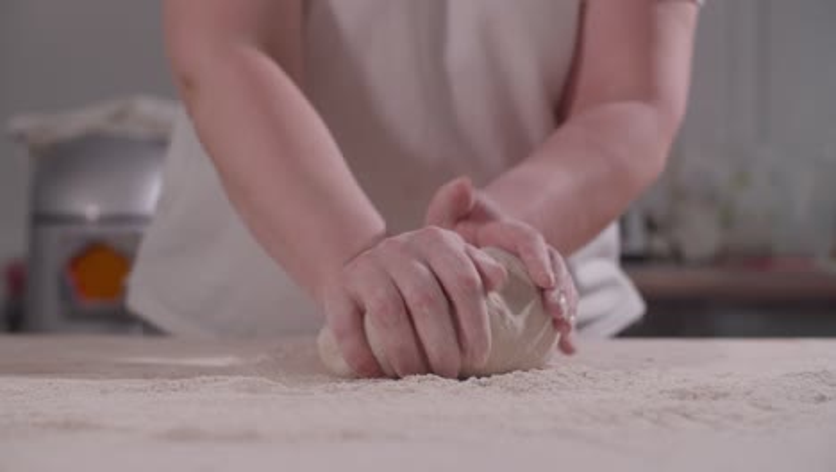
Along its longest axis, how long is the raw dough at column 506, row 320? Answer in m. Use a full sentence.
At its longest, the raw dough at column 506, row 320 measures roughly 0.15 metres.
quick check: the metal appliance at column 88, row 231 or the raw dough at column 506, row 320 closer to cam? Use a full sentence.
Of the metal appliance at column 88, row 231 and the raw dough at column 506, row 320, the lower depth value goes to the raw dough.
